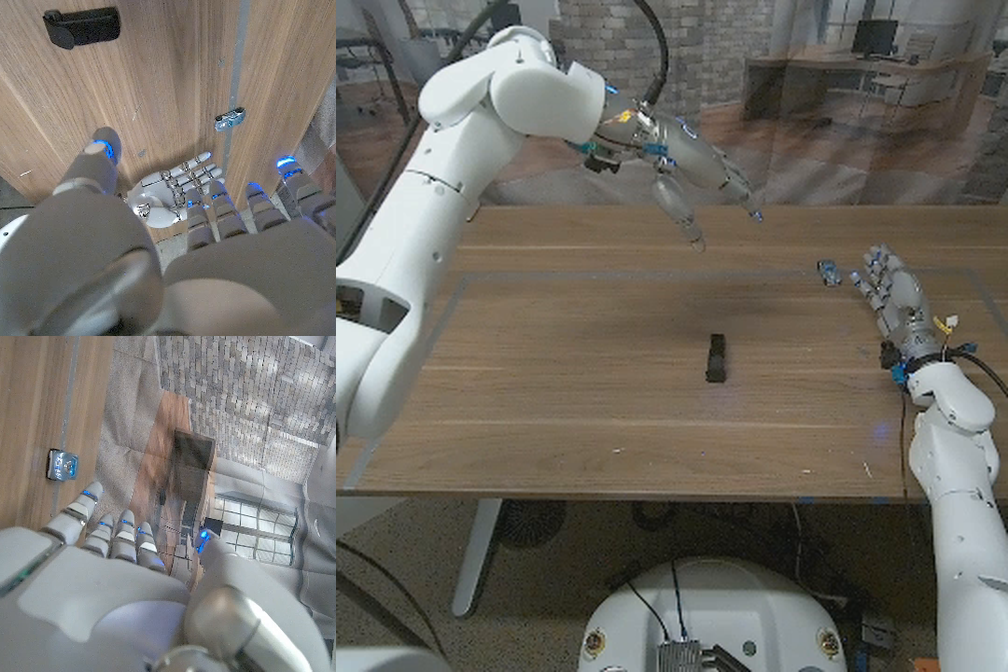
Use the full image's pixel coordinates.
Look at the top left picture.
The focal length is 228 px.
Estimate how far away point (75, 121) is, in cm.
39.0
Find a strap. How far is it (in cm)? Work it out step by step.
Position in the image: (82, 27)
Edges: (47, 30), (121, 26)
Size in pixels = √((121 - 47)² + (30 - 26)²) = 74 px
Actual size ≈ 8.7 cm
Distance = focal length · actual size / size in pixels = 228 · 8.7 / 74 = 26.8 cm
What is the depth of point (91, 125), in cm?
40.7
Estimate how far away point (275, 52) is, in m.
0.427
